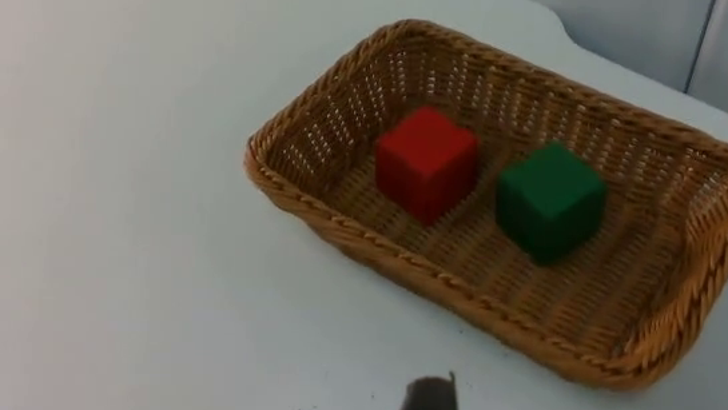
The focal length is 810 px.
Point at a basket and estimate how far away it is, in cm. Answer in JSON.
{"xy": [668, 354], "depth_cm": 42.5}
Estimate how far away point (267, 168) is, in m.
0.505
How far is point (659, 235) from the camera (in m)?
0.538
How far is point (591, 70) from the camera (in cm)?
66.4
